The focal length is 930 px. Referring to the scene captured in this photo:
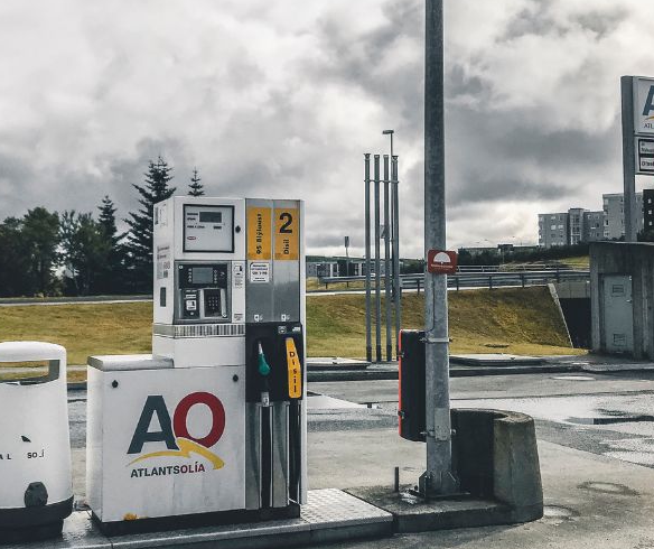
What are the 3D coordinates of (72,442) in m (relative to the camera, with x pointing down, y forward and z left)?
(2.17, 12.08, 3.30)

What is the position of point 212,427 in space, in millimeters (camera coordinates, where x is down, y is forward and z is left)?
(1156, 7095, 872)

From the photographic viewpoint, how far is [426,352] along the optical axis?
8.05m

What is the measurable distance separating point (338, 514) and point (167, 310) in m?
2.07

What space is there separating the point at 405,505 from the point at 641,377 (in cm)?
1617

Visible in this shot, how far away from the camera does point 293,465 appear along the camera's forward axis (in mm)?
7349

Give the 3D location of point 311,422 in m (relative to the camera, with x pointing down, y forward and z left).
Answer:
(2.15, 13.63, 0.22)

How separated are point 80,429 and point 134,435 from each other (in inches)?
268

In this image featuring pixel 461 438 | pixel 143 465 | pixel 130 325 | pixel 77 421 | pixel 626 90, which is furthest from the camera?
pixel 130 325

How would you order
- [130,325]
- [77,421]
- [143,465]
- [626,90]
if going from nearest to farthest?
[143,465], [77,421], [626,90], [130,325]

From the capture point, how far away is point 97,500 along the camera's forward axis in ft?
22.5

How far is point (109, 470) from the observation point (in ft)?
22.2

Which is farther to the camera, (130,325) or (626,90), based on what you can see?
(130,325)

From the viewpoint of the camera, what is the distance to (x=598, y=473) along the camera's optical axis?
9.88m

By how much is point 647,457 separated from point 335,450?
3.63 m

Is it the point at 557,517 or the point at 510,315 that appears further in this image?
the point at 510,315

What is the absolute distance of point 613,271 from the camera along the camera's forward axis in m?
27.0

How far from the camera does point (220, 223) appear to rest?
7333 mm

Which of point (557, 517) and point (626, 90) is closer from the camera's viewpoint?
point (557, 517)

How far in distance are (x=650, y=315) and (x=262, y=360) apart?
20883 millimetres

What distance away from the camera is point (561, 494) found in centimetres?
881

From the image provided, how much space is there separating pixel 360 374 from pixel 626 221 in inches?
478

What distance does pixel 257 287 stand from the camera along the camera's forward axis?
7.39m
